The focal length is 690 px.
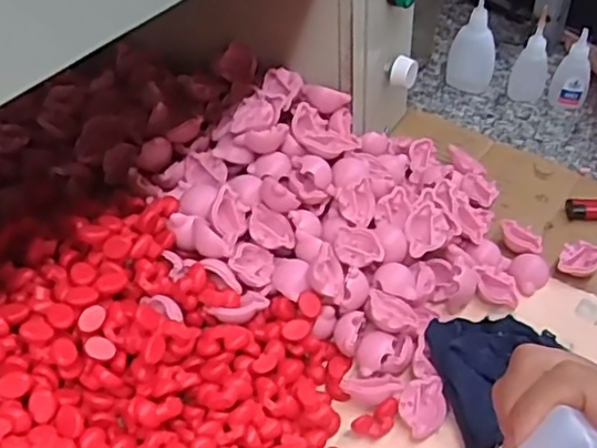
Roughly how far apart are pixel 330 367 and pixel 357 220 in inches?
4.05

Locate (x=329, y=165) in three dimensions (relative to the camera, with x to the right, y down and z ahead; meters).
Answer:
(0.022, -0.040, 0.473)

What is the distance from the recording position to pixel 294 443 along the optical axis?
382 mm

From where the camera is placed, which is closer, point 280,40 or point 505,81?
point 280,40

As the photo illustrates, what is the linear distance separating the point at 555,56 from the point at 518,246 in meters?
0.31

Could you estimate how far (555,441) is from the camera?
0.24m

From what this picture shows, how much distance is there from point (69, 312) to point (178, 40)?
245 mm

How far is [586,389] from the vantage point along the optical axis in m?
0.25

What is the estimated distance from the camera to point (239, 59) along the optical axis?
0.53m

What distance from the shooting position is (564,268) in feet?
1.56

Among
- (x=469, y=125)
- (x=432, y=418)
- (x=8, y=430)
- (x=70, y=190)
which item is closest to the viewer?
(x=8, y=430)

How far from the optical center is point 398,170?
53.0 centimetres

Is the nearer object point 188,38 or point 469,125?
point 188,38

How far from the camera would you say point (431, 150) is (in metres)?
0.57

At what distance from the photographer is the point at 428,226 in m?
0.46

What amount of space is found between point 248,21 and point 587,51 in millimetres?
302

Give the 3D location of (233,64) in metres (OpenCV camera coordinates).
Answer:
(-0.050, -0.122, 0.533)

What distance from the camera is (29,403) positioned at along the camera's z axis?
0.36m

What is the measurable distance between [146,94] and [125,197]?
114mm

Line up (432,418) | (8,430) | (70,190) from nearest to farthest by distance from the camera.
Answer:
1. (8,430)
2. (432,418)
3. (70,190)

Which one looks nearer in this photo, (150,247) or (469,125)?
(150,247)

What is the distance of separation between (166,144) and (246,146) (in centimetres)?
5.6

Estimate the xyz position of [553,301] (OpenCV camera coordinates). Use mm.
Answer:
(177, 53, 463)
